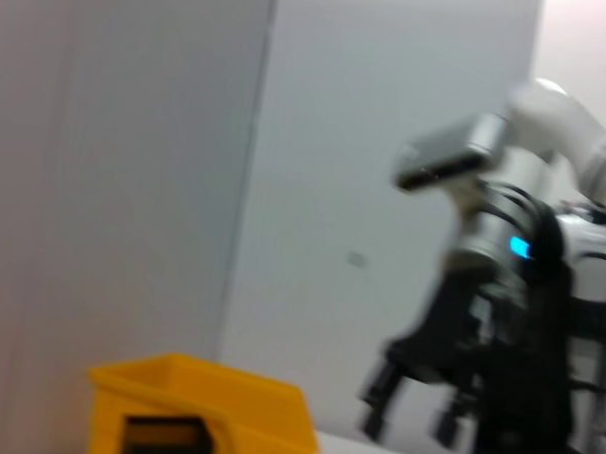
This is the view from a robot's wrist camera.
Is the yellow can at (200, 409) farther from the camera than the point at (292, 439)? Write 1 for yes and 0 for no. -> 0
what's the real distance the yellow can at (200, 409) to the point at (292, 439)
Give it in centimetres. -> 14.4
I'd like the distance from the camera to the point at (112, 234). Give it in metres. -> 0.704
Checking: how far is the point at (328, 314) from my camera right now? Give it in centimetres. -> 94.9
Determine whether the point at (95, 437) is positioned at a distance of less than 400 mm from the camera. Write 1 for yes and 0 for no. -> 0
